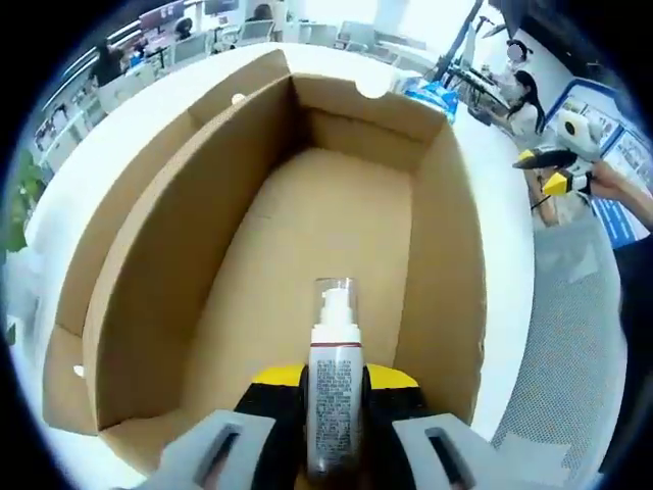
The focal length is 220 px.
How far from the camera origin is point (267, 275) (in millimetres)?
156

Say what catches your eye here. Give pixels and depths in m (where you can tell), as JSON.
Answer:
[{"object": "brown cardboard shoe box", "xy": [204, 255], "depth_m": 0.129}, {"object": "clear pump bottle", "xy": [333, 393]}]

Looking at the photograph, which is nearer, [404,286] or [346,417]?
[346,417]

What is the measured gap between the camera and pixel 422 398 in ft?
0.230

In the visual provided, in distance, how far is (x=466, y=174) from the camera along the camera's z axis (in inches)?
4.29

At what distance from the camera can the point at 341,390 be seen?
0.295 feet

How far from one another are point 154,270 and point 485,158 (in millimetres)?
499

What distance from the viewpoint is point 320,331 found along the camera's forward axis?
0.108 meters

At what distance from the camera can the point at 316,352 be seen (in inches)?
4.01

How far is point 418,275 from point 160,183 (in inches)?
6.90

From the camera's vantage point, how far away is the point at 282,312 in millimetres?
148

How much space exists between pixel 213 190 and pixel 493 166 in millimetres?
456

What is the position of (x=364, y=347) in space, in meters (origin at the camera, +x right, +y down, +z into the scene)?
(0.021, 0.060, 0.148)

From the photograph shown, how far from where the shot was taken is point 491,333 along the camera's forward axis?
0.567 ft

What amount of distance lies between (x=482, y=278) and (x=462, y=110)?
645 mm

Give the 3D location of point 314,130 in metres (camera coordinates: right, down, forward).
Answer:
(-0.022, -0.142, 0.193)

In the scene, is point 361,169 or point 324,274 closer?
point 324,274

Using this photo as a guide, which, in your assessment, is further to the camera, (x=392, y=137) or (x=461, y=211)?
(x=392, y=137)
